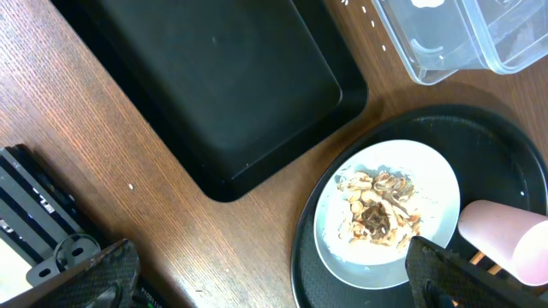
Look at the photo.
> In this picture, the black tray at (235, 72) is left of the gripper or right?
left
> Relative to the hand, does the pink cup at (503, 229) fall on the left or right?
right
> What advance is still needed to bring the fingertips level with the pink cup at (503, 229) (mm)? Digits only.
167
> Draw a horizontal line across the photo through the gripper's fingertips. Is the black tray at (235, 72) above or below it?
above
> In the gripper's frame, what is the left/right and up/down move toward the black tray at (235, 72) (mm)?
40 left, 23 up
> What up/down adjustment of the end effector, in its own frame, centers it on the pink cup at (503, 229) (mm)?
137 down
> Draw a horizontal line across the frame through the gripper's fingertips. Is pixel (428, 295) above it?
no
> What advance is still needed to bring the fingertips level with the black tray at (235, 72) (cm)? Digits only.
21.9
